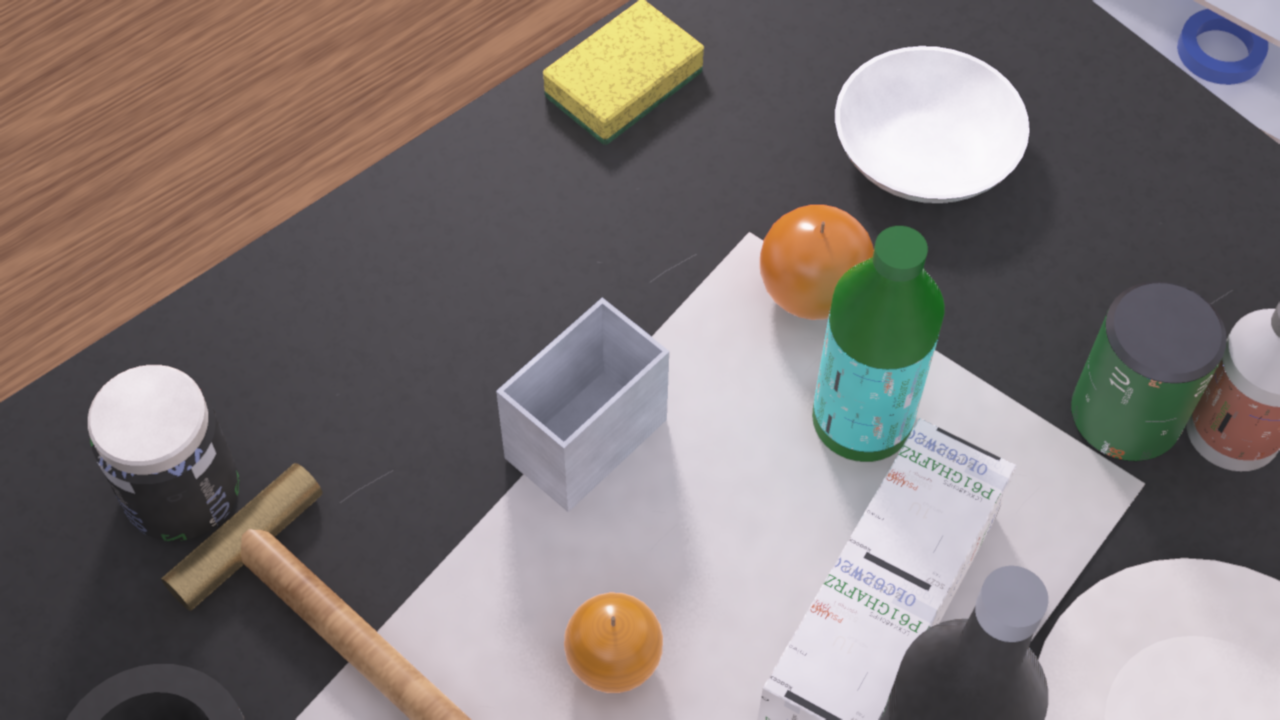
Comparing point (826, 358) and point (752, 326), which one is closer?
point (826, 358)

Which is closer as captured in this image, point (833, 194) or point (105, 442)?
point (105, 442)

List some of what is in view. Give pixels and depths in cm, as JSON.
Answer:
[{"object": "bottle", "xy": [878, 349], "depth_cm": 106.1}, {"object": "sponge", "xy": [623, 71], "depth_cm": 131.5}]

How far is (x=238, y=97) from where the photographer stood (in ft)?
7.841

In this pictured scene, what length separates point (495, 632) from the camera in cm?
111.6

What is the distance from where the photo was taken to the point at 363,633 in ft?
3.571

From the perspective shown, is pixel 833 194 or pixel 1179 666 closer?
pixel 1179 666

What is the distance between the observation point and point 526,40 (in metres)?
2.444

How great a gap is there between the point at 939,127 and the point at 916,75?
0.043m

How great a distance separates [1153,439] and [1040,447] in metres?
0.073

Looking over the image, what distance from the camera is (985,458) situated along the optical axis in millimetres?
1099

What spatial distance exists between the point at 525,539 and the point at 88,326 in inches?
48.21

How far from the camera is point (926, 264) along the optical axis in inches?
49.73

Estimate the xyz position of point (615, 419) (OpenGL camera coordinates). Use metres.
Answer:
(-0.015, -0.037, -1.121)

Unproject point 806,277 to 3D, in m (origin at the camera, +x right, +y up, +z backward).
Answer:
(0.110, 0.054, -1.182)

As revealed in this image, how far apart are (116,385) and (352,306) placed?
7.95 inches

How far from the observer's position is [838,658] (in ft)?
3.382

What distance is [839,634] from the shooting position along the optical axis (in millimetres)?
1038
